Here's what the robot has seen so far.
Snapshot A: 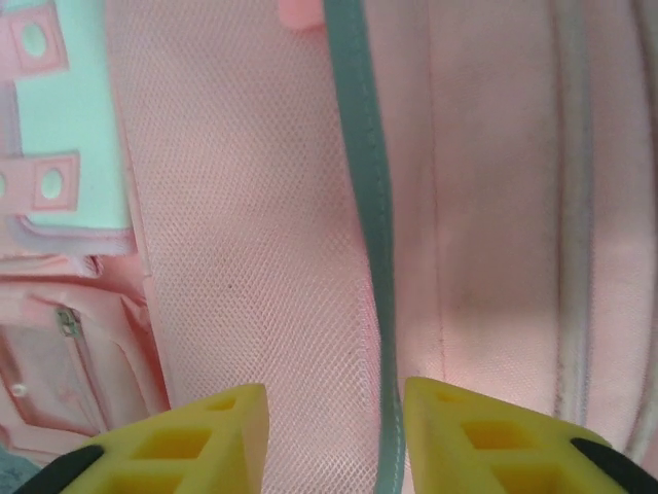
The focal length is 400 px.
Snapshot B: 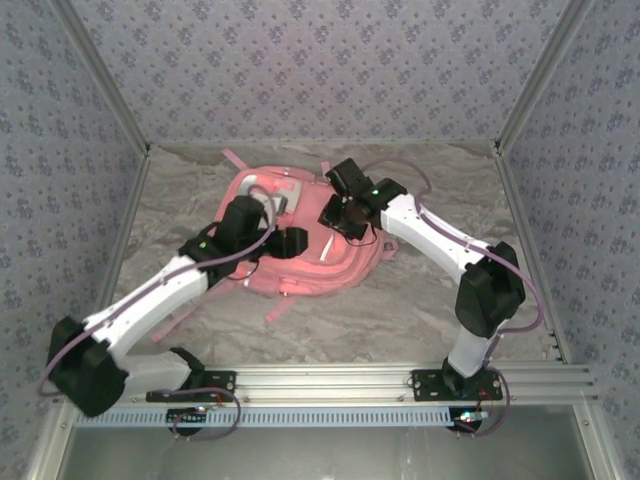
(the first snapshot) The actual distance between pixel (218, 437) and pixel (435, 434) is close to four centimetres.
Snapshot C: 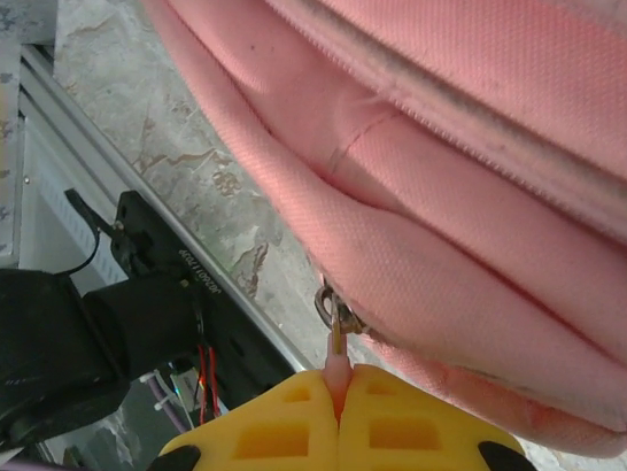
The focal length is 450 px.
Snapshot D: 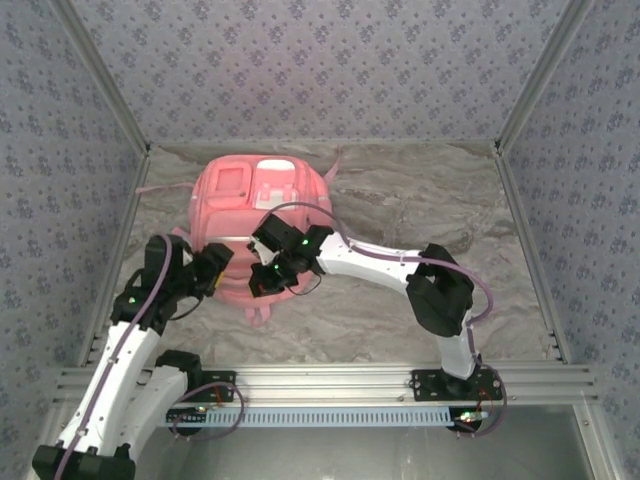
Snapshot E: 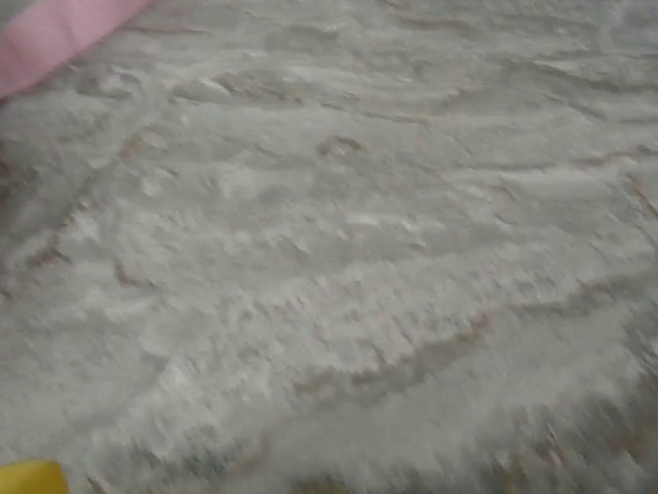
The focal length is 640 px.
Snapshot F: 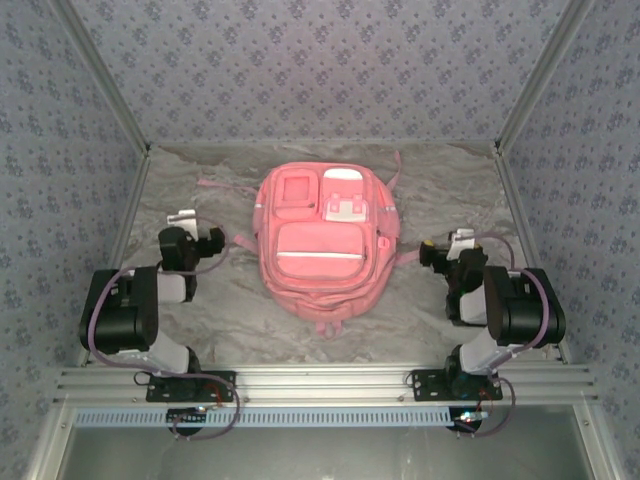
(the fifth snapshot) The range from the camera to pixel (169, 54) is twenty-seven centimetres.
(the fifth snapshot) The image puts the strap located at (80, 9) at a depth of twenty-eight centimetres.
